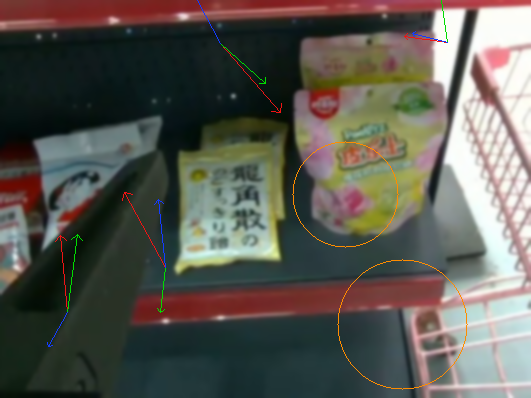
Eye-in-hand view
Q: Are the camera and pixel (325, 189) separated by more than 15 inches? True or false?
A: true
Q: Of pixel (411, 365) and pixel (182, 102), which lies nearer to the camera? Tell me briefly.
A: pixel (182, 102)
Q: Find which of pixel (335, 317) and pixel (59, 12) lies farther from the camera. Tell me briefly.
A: That's pixel (335, 317).
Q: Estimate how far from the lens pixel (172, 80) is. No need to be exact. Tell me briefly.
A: Approximately 29 inches.
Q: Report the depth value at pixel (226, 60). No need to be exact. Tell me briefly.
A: It's roughly 28 inches from the lens.
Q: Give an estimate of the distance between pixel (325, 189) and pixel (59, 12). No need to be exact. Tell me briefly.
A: approx 15 inches
